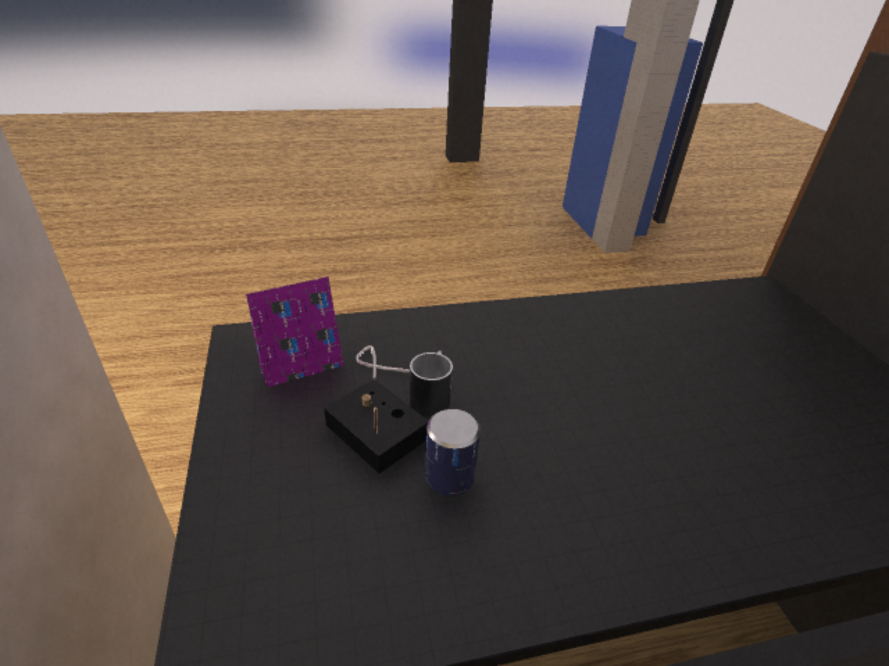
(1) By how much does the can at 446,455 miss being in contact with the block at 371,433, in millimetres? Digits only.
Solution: 39
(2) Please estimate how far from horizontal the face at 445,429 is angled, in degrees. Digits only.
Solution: 0
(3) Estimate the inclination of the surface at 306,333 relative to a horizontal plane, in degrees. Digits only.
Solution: 74
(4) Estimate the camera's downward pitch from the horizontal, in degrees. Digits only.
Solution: 37
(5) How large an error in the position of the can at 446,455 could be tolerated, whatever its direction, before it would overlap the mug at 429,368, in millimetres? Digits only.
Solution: 91
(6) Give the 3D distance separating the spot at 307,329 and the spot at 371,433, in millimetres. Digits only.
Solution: 242
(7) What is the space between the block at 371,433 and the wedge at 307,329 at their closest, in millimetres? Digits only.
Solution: 102
